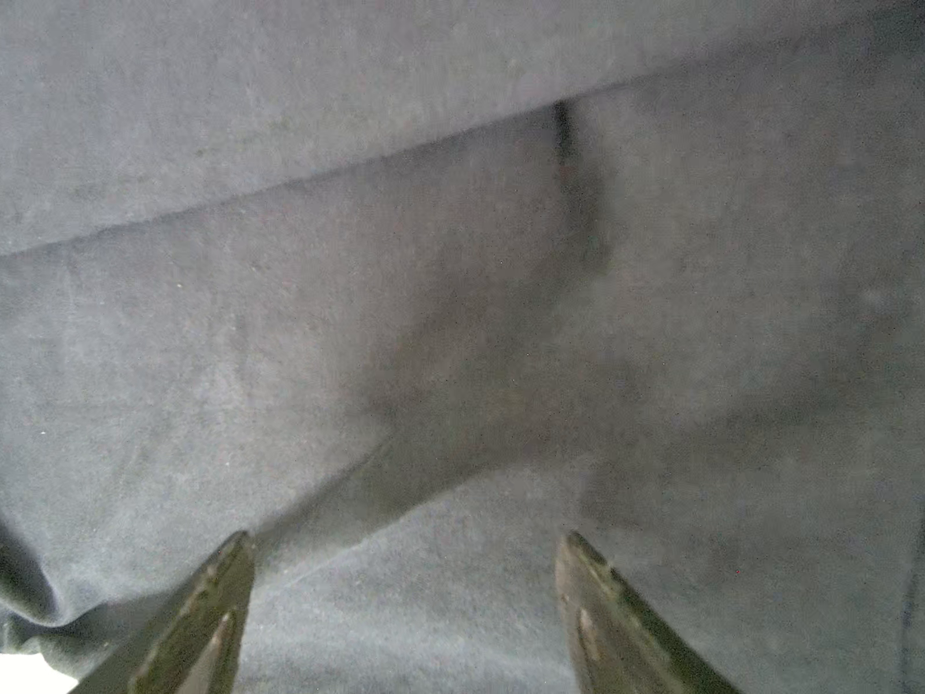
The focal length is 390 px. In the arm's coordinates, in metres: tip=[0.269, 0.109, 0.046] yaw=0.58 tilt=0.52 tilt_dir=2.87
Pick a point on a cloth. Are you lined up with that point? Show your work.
Cloth: pixel (610, 316)
Spot straight below the gripper: (436, 504)
Gap right in the picture ~ 0.047 m
Gap up in the picture ~ 0.055 m
Picture right, in the arm's axes = (cos(yaw), sin(yaw)) = (cos(0.58), sin(0.58)) = (0.836, 0.548)
Picture up, in the arm's axes = (-sin(yaw), cos(yaw)) = (-0.548, 0.836)
Move = gap right * picture right + gap up * picture up = 0.047 * (0.836, 0.548) + 0.055 * (-0.548, 0.836) = (0.009, 0.072) m
New position = tip + move = (0.269, 0.109) + (0.009, 0.072) = (0.278, 0.181) m
Distance to move = sqrt(0.009**2 + 0.072**2) = 0.073 m
Lined up (within 0.02 m)? 0.073 >= 0.02, so no
